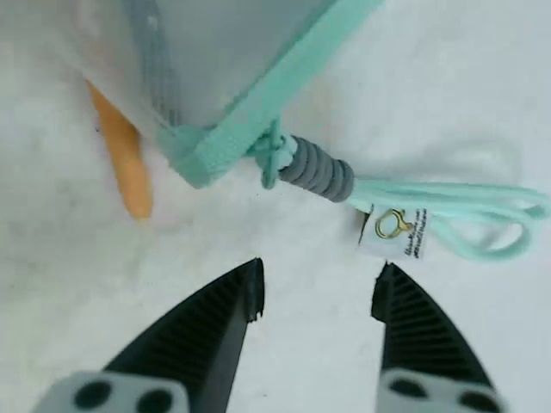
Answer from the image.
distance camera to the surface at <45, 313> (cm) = 16.3
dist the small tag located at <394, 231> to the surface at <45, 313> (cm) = 15.3
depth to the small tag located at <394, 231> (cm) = 17.2
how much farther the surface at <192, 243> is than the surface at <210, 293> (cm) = 5.2
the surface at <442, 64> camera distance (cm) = 16.3
